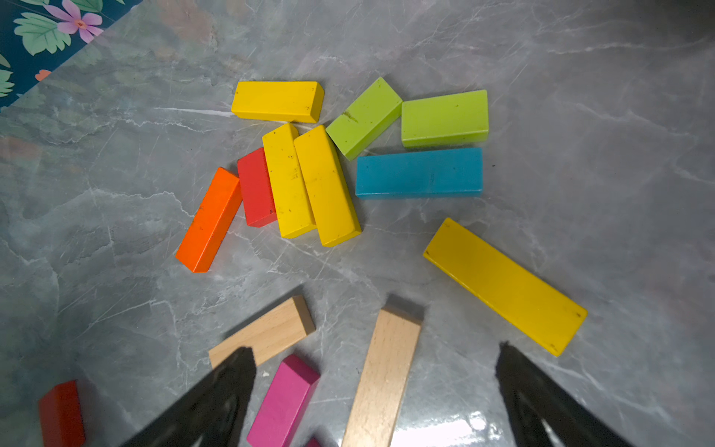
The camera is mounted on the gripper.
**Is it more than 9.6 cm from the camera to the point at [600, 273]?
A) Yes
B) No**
A

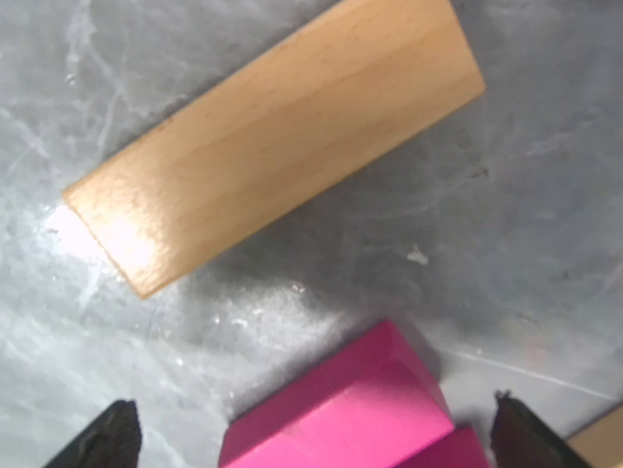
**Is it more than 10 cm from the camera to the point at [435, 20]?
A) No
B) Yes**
A

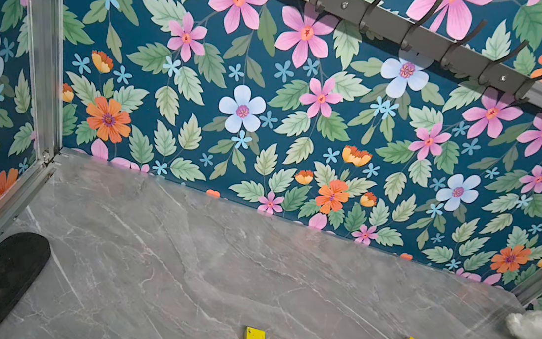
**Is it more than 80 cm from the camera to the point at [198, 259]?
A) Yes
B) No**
B

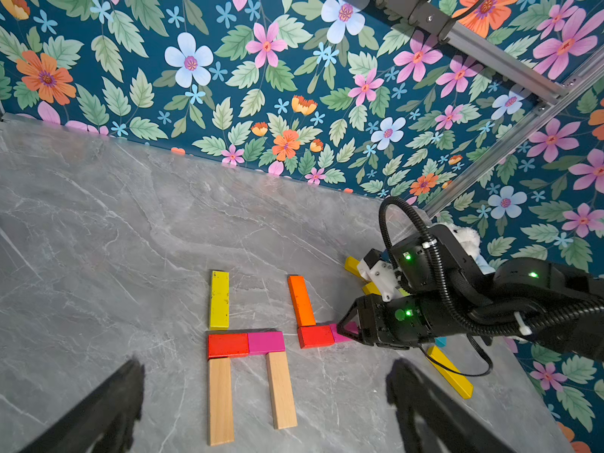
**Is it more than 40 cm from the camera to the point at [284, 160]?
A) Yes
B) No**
A

